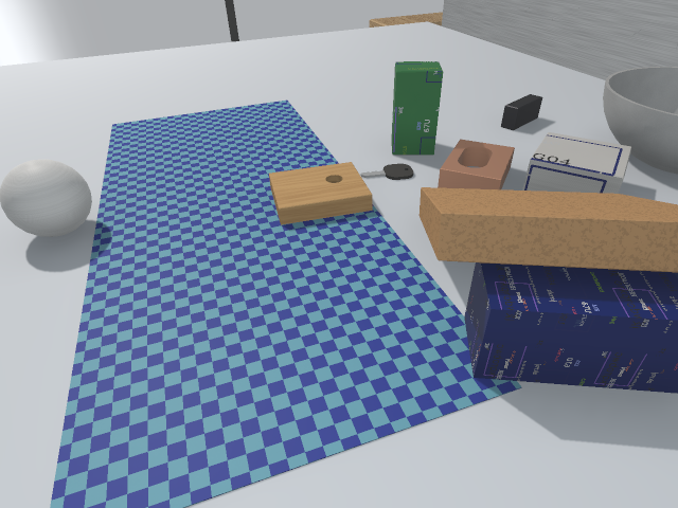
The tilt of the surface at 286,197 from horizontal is 0°.
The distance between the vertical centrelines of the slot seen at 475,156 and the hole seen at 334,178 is 12.6 centimeters.
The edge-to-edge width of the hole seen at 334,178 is 1.4 centimeters.
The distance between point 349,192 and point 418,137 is 11.9 centimeters.
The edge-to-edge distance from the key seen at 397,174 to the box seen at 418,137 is 2.4 centimeters.
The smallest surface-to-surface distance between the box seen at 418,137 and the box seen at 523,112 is 8.9 centimeters.
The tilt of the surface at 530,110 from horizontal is 89°.
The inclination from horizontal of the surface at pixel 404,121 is 90°.
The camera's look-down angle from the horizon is 37°.
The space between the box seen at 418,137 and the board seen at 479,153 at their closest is 2.2 centimeters.
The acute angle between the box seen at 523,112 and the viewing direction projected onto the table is 49°.
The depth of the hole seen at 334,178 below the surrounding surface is 0.6 centimeters.
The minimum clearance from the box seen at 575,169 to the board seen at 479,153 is 1.6 centimeters.
